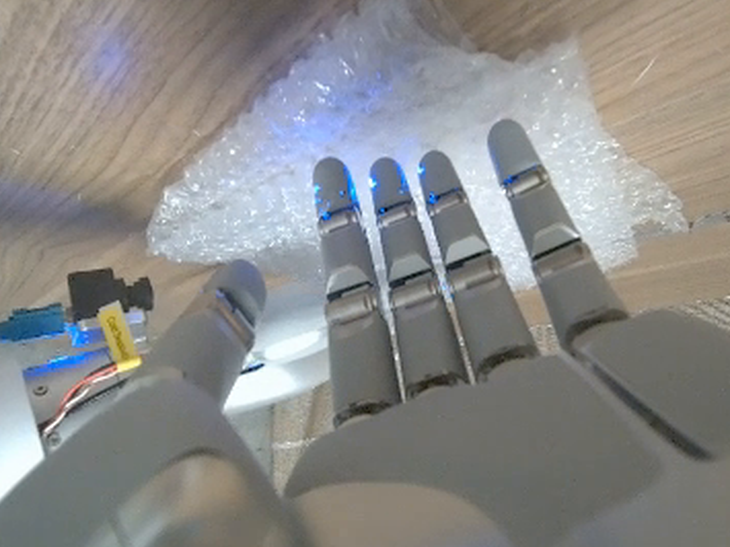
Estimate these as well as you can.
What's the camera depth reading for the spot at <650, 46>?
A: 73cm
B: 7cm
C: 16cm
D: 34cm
C: 16cm

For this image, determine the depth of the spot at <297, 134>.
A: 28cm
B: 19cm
B: 19cm

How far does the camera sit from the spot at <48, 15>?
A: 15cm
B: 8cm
A: 15cm

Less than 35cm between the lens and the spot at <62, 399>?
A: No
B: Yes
B: Yes

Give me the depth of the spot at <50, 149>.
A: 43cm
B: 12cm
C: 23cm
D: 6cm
C: 23cm

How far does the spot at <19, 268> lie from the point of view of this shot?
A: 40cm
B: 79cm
A: 40cm

